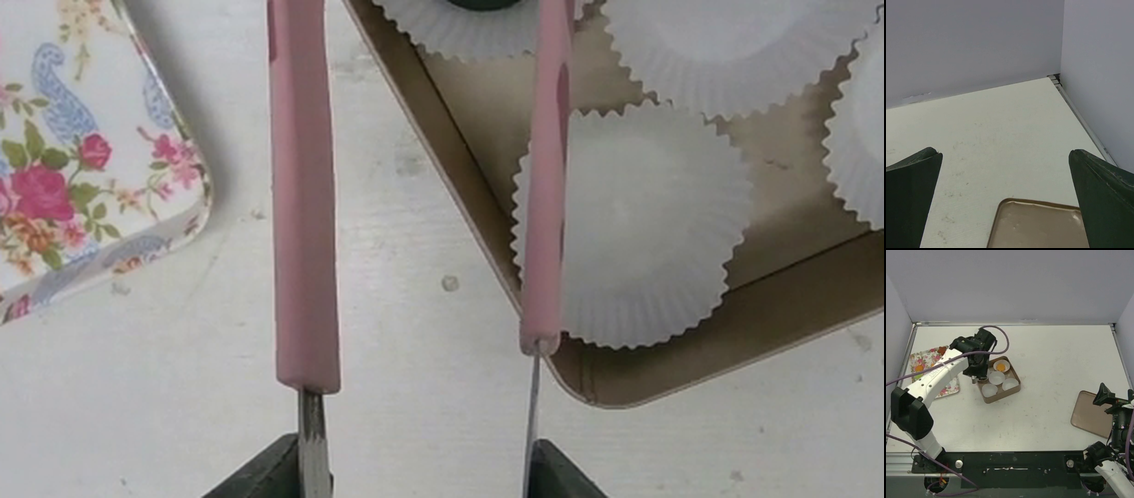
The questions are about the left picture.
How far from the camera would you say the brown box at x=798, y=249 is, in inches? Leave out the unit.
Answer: 10.8
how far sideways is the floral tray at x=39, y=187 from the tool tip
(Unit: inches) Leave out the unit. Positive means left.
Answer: 6.1
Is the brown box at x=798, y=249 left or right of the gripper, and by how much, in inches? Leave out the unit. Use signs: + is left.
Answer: -4.9
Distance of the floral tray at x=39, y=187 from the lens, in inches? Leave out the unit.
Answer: 12.1
